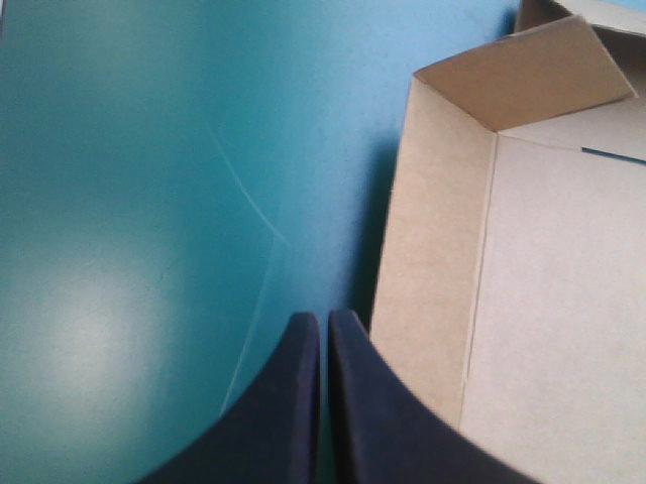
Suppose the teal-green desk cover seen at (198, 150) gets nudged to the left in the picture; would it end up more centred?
No
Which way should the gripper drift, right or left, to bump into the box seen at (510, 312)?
Right
